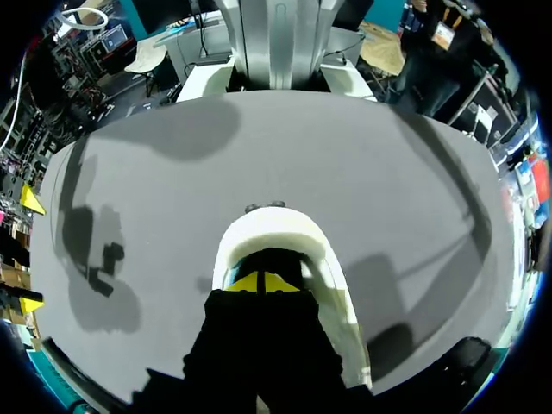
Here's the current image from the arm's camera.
<question>If I'm looking through this camera, how far away is the surface at x=360, y=278?
A: 5.6 centimeters
B: 9.9 centimeters
C: 3.2 centimeters
D: 17.6 centimeters</question>
<answer>D: 17.6 centimeters</answer>
<question>Camera-to-surface at x=230, y=189 range?
A: 126.1 centimeters
B: 38.4 centimeters
C: 21.2 centimeters
D: 69.6 centimeters</question>
<answer>C: 21.2 centimeters</answer>
<question>For this image, determine the depth of the surface at x=376, y=284.
A: 17.2 centimeters
B: 9.2 centimeters
C: 4.9 centimeters
D: 32.3 centimeters</question>
<answer>A: 17.2 centimeters</answer>
<question>Checking: how far is the surface at x=147, y=330 from the surface at x=363, y=163?
A: 36.6 centimeters
B: 17.2 centimeters
C: 8.1 centimeters
D: 3.8 centimeters</question>
<answer>A: 36.6 centimeters</answer>
